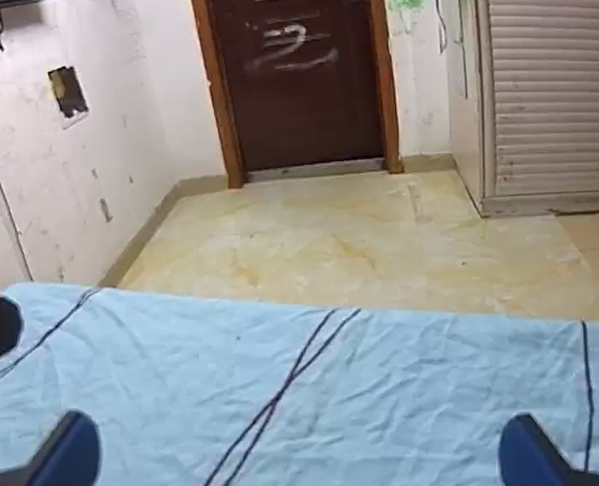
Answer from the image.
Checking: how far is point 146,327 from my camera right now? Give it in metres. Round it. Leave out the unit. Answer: 0.36
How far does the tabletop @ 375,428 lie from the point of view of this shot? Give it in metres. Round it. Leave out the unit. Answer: 0.25
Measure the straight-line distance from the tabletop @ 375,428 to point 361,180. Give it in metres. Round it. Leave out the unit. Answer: 2.41
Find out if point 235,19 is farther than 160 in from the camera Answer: no
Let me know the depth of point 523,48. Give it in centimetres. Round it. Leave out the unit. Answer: 174
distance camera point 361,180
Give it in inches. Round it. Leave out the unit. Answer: 103
